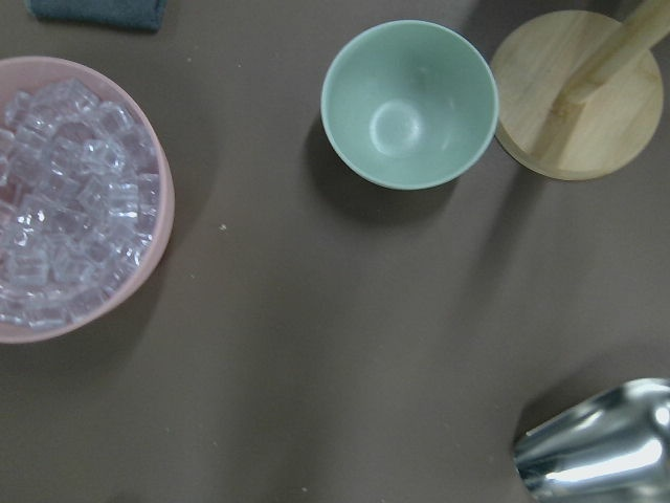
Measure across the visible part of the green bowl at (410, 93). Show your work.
Actual span ~ 13.3 cm
Edges: (321, 104), (497, 104)
Span in pixels = 497 - 321 = 176 px
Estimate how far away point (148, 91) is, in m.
0.432
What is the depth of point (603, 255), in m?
0.406
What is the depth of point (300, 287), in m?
0.410
